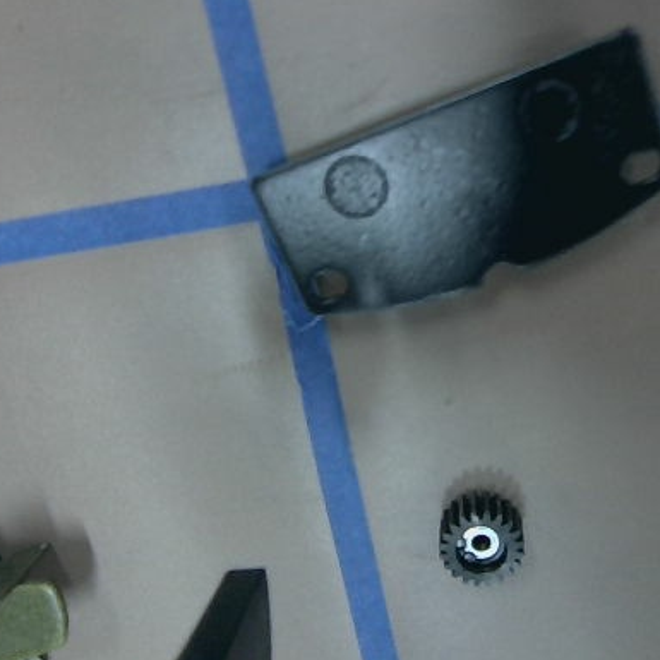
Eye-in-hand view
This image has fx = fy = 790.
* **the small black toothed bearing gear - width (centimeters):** 2.1
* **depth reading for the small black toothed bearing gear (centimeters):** 20.1
